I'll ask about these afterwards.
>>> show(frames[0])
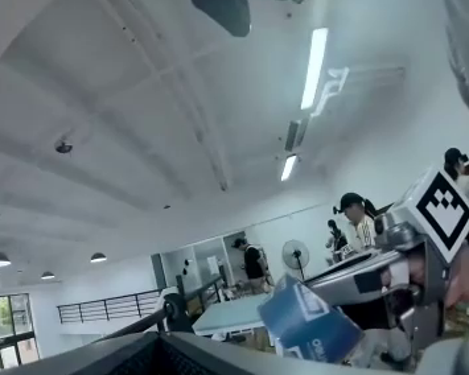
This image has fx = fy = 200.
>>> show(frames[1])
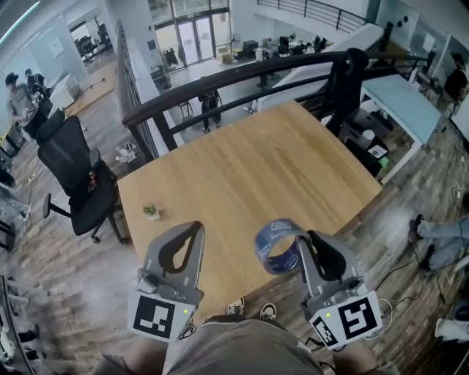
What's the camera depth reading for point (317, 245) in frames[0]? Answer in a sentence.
From where the picture was taken, point (317, 245) in frames[0] is about 5.72 metres away.
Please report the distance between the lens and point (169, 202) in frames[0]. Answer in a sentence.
The distance between the lens and point (169, 202) in frames[0] is 6.19 metres.
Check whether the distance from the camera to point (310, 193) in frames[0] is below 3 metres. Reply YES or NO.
NO
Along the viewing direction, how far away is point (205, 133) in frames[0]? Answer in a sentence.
The z-distance from the camera to point (205, 133) in frames[0] is 3.60 metres.
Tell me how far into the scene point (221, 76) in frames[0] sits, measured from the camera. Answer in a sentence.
Point (221, 76) in frames[0] is at a depth of 2.74 metres.
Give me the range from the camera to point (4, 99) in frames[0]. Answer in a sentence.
Point (4, 99) in frames[0] is at a depth of 1.43 metres.
